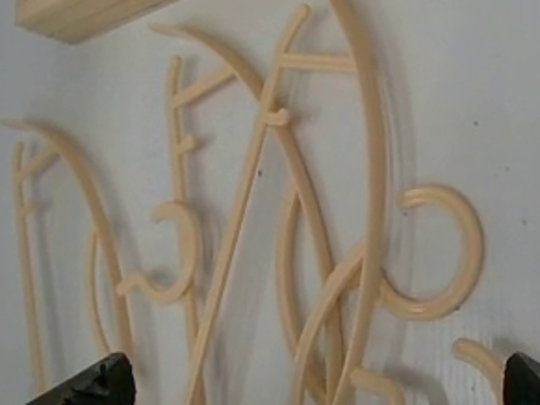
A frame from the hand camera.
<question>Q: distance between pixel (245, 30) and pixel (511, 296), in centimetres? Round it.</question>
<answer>25 cm</answer>
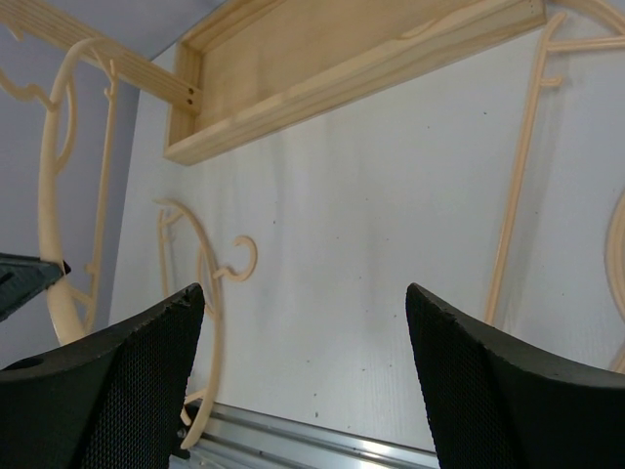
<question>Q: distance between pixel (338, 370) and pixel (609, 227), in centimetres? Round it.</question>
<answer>28 cm</answer>
